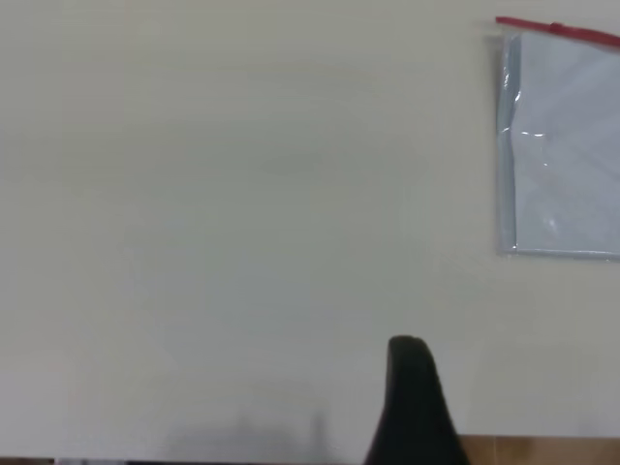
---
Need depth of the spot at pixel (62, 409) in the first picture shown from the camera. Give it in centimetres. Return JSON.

{"estimate_cm": 44.6}

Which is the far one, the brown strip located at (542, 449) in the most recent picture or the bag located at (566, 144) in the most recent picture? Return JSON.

{"estimate": "bag"}

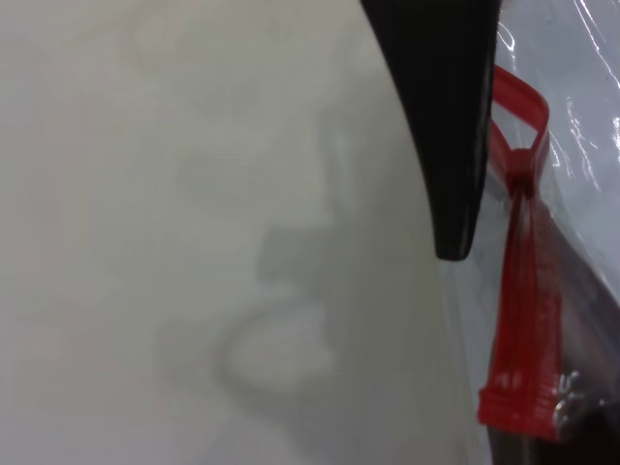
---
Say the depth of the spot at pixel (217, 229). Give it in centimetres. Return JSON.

{"estimate_cm": 23.5}

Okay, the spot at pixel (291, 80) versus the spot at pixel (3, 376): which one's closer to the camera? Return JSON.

{"estimate": "spot at pixel (3, 376)"}

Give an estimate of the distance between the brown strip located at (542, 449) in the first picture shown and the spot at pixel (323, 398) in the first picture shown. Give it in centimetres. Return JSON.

{"estimate_cm": 17.6}

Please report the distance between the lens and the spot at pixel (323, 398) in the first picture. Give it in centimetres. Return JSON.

{"estimate_cm": 46.3}

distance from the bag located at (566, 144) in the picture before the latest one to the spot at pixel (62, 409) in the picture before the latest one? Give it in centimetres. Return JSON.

{"estimate_cm": 47.5}

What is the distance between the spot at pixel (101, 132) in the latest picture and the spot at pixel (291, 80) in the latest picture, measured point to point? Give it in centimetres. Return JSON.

{"estimate_cm": 8.7}

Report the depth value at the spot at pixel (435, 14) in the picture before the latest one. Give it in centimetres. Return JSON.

{"estimate_cm": 57.2}

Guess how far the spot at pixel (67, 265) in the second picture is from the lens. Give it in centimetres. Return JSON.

{"estimate_cm": 23.4}

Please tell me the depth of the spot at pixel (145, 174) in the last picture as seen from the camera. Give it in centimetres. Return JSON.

{"estimate_cm": 25.0}

